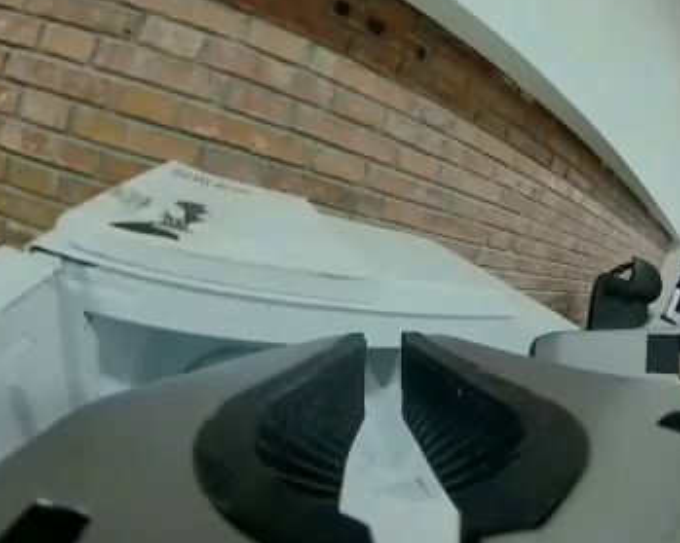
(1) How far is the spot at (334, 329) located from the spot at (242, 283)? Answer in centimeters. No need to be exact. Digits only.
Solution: 7
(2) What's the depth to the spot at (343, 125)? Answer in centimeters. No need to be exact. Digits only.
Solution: 52
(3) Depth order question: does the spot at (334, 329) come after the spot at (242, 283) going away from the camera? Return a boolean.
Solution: true
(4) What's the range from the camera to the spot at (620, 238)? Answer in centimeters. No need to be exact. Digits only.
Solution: 113
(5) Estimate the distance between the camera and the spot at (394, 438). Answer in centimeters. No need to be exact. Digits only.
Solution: 33
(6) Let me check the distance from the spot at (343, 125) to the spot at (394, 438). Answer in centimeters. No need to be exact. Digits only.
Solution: 51
